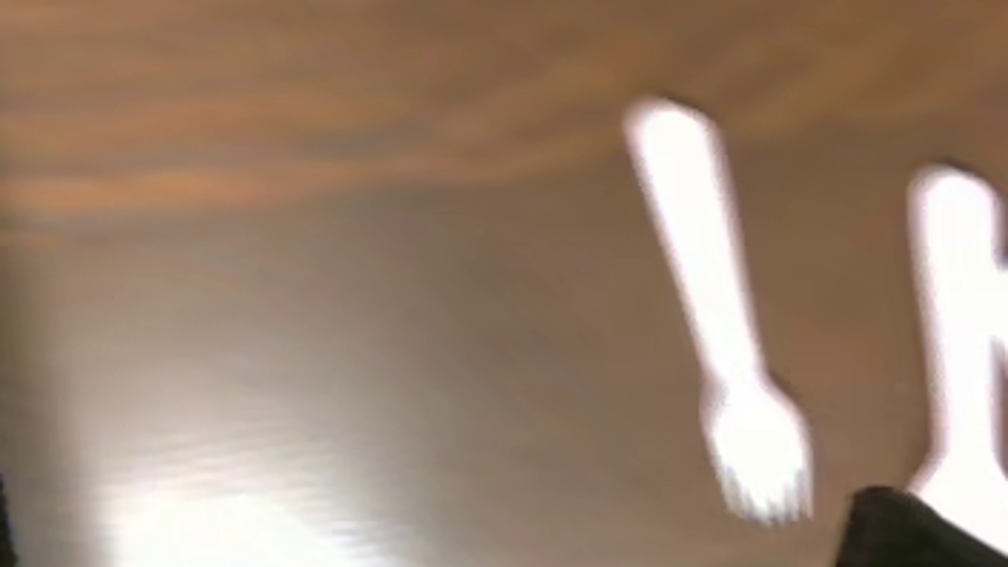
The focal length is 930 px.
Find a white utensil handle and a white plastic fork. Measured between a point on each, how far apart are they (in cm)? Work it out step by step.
White utensil handle: pixel (682, 164), depth ≈ 34.5 cm
White plastic fork: pixel (757, 439), depth ≈ 34.7 cm
Offset in the image plane ≈ 10.7 cm
Depth offset = 34.7 − 34.5 = 0.2 cm
Distance = √(offset in the image plane² + depth offset²) = √(10.7² + 0.2²) = 10.7 cm
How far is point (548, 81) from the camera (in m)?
0.346
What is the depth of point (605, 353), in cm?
34.8
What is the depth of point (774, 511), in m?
0.348
